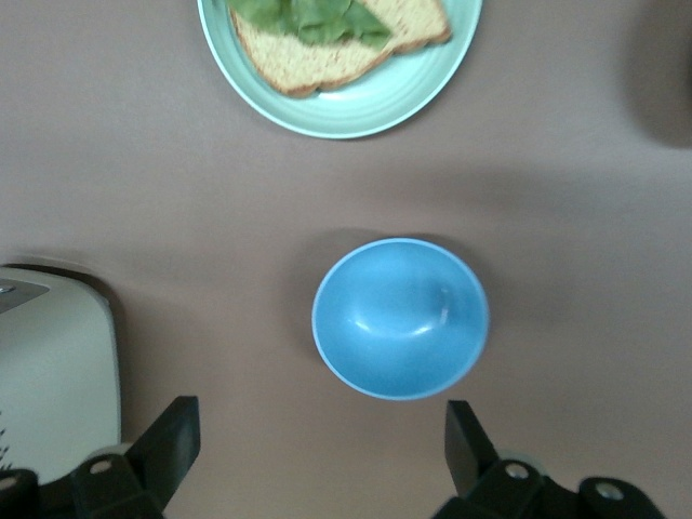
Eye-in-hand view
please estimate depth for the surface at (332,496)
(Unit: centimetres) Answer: 43.8 centimetres.
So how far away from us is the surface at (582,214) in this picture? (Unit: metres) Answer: 0.346 metres.
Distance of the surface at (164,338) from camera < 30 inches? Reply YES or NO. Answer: YES.
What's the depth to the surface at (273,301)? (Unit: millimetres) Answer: 383 millimetres.
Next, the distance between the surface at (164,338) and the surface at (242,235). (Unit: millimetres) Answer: 132 millimetres.
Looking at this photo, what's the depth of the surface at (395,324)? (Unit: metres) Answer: 0.371 metres.
